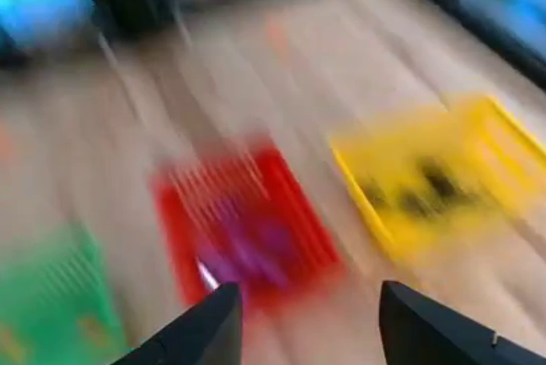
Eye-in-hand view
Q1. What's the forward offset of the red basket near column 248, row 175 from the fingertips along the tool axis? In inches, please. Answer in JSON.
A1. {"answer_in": 11.5}

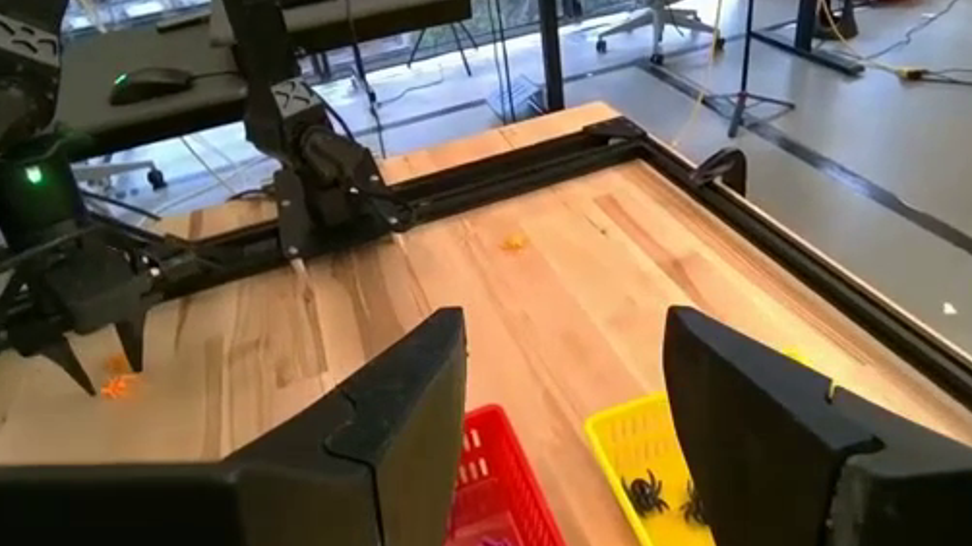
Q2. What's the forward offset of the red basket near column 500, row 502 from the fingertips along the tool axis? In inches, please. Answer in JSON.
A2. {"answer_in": 8.6}

